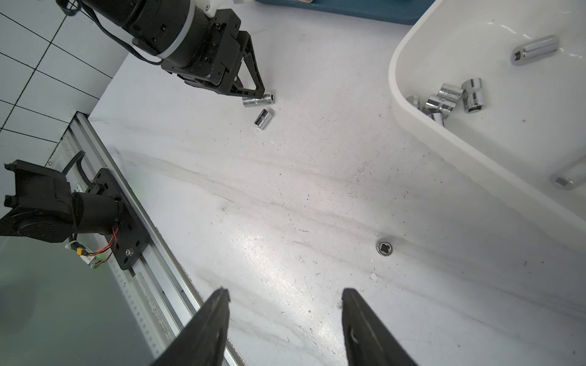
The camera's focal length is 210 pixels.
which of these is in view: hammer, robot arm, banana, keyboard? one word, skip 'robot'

Arm

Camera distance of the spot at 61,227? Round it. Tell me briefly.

Somewhere near 29 centimeters.

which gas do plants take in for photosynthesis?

Carbon dioxide

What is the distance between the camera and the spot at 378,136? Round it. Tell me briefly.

Depth: 25 centimeters.

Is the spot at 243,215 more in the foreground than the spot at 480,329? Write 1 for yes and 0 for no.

0

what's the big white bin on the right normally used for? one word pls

Storage

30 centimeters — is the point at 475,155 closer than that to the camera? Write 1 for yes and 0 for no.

1

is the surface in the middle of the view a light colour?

Yes, it's a pale, whitish surface with grey streaks.

